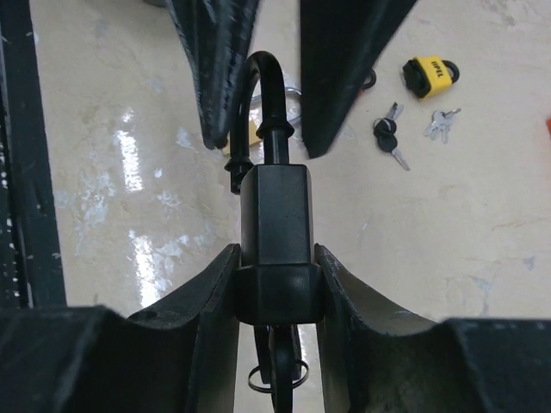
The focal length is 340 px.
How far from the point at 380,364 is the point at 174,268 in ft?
1.07

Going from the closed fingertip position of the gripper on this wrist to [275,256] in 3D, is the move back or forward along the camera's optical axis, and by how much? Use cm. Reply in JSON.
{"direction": "back", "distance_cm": 5.1}

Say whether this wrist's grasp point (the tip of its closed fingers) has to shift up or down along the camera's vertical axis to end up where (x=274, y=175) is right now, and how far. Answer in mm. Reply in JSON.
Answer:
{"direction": "up", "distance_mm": 29}

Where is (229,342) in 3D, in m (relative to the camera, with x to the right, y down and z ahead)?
(-0.016, 0.040, 0.103)

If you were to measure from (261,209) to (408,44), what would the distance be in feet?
1.40

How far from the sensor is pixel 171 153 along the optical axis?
370 mm

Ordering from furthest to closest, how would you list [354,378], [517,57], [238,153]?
[517,57] > [238,153] > [354,378]

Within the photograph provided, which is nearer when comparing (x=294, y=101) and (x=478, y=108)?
(x=294, y=101)

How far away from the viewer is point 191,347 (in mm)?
61

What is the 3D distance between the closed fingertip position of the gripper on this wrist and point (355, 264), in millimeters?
249

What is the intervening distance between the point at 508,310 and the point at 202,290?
0.43 meters

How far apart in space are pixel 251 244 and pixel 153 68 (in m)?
0.36

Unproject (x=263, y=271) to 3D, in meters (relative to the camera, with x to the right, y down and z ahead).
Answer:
(-0.005, 0.017, 0.095)

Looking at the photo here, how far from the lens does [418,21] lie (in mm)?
437

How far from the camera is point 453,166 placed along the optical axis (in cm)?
41.5

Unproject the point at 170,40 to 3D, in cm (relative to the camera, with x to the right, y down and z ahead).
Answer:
(-13.0, -19.9, 38.8)

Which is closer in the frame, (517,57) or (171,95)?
(171,95)

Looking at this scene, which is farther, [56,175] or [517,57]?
[517,57]

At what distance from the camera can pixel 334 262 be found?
4.70 inches

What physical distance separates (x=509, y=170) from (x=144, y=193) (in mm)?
441

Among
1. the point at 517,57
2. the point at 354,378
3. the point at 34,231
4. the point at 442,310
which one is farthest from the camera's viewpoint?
the point at 517,57

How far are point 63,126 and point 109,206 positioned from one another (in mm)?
101

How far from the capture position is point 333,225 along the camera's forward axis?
1.259 ft

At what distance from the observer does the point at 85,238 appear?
13.65 inches

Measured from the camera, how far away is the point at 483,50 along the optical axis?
0.45 metres

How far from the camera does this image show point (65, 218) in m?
0.35

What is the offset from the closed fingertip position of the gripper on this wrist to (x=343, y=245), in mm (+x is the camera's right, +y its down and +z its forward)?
(70, 20, 232)
